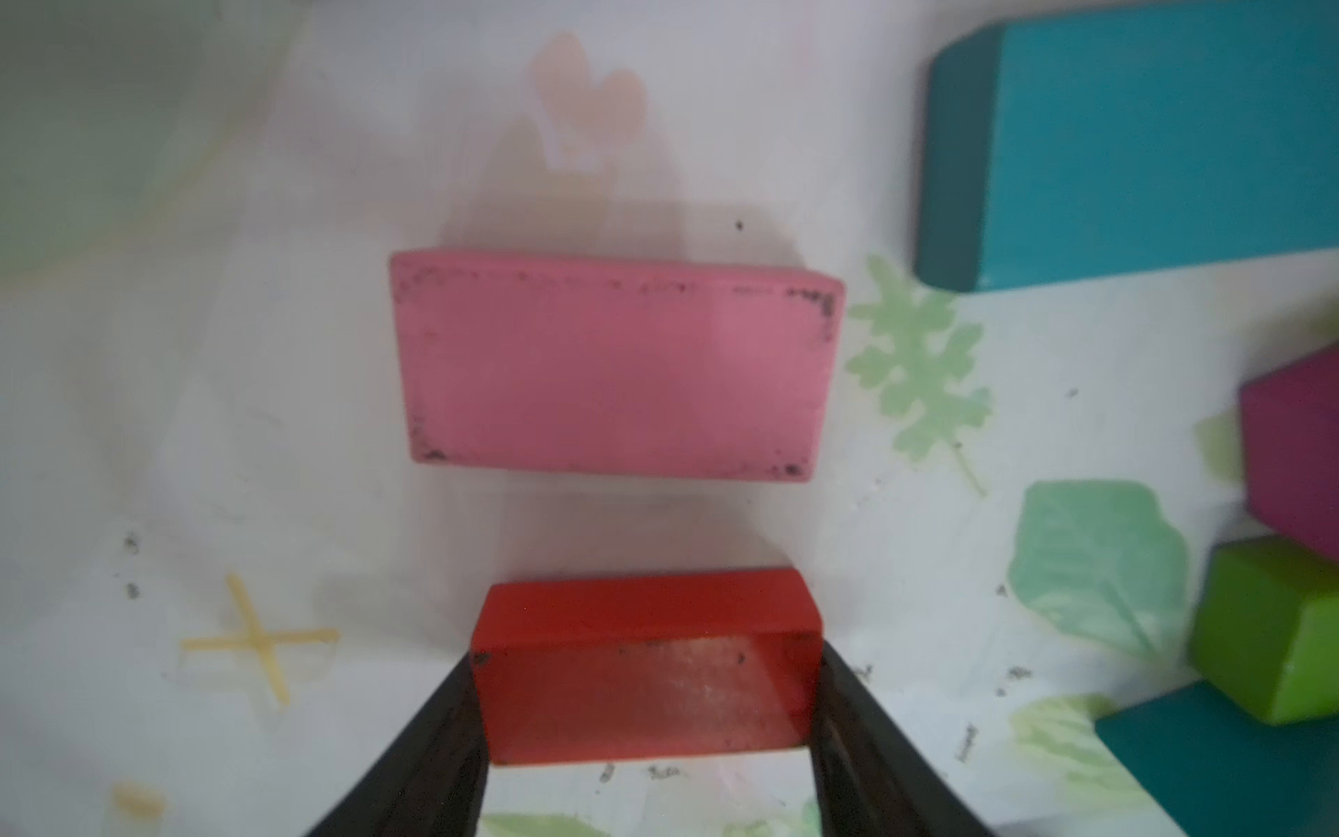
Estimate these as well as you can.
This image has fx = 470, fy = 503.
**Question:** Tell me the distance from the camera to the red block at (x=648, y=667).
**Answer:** 8.0 cm

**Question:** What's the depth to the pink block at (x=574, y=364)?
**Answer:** 6.6 cm

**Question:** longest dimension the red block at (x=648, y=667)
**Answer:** 6.0 cm

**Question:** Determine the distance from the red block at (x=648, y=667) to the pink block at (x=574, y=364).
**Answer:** 5.1 cm

